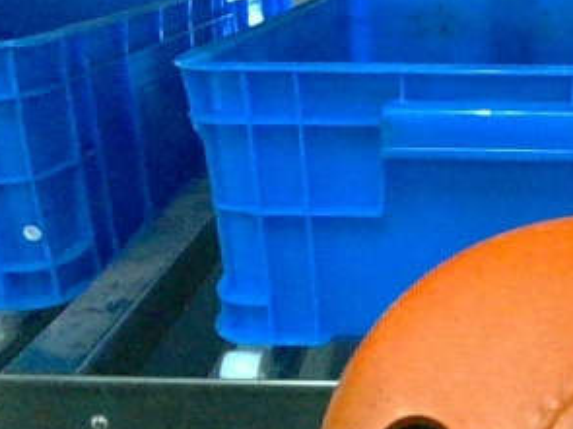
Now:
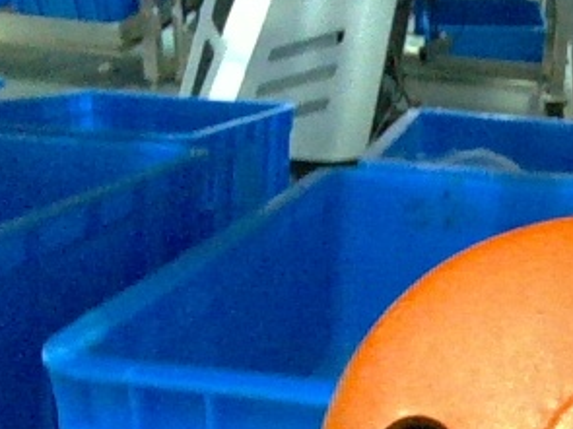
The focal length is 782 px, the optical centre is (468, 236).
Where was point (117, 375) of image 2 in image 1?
[231, 67]
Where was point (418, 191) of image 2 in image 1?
[416, 4]
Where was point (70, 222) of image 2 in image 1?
[140, 25]
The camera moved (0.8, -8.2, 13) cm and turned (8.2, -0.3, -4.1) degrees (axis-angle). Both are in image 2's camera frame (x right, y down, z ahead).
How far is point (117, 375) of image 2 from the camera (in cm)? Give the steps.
Match in image 1: (231, 67)
Lens distortion: small
With the camera's turn undone = (231, 67) rotated by (-8.2, 0.3, 4.1) degrees = (249, 166)
Shift in y = 166 - 375 = -209 px
Pixels from centre = 166 - 236 = -70 px
Depth = (focal length × move down - pixels from centre × move ahead) / shift = (782 × (-8.2) - (-70) × 13) / (-209) = (-6412.4 - (-910)) / (-209) = -5502.4 / (-209) = 26.3 cm
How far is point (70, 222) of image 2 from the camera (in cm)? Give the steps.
Match in image 1: (140, 25)
Lens distortion: small
With the camera's turn undone = (140, 25) rotated by (-8.2, 0.3, 4.1) degrees = (166, 120)
Shift in y = 120 - 222 = -102 px
Pixels from centre = 120 - 236 = -116 px
Depth = (focal length × move down - pixels from centre × move ahead) / shift = (782 × (-8.2) - (-116) × 13) / (-102) = (-6412.4 - (-1508)) / (-102) = -4904.4 / (-102) = 48.1 cm
